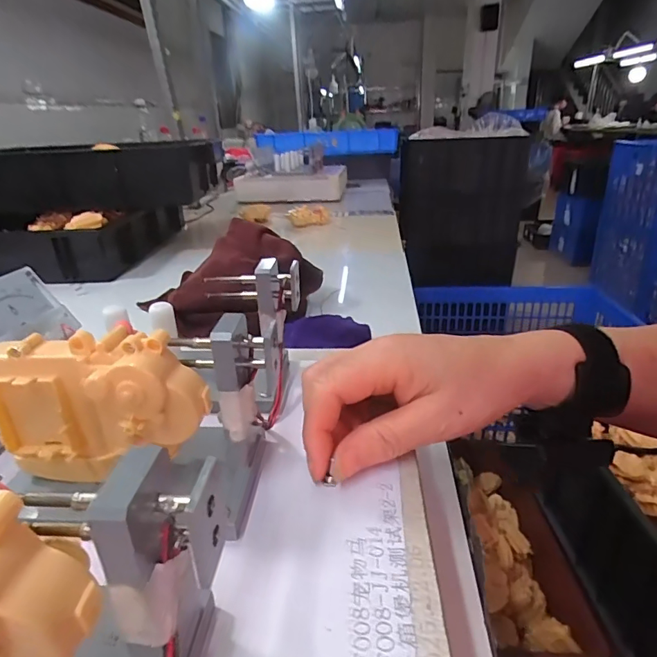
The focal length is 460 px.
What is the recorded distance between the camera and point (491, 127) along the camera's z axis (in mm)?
2099

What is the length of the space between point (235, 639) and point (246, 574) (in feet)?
0.086

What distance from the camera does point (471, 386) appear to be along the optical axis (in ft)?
0.776

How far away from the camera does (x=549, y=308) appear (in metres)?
1.668

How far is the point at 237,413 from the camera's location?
217mm

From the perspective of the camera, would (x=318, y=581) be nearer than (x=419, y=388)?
Yes

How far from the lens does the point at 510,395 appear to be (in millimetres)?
245

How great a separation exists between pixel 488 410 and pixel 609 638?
2.554ft

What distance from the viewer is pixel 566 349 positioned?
0.262 m

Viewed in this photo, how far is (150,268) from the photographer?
811mm

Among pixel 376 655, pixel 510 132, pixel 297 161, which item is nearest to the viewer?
pixel 376 655

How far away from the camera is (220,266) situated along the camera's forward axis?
0.557m

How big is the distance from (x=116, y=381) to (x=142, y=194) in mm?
772

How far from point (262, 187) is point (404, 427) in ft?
3.956

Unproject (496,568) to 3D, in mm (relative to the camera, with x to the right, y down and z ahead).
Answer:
(309, 442, 850)

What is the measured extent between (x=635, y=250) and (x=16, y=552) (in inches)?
109.82

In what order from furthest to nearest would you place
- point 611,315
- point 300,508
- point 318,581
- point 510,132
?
point 510,132 → point 611,315 → point 300,508 → point 318,581

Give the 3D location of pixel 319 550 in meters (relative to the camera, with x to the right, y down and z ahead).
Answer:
(-0.004, 0.095, 0.196)

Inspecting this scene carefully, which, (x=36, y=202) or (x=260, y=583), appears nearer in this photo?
(x=260, y=583)

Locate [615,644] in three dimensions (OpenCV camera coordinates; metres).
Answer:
(0.459, 0.506, 0.739)

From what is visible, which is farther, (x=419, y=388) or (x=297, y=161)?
(x=297, y=161)

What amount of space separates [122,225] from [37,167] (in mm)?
190

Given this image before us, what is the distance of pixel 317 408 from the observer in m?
0.232
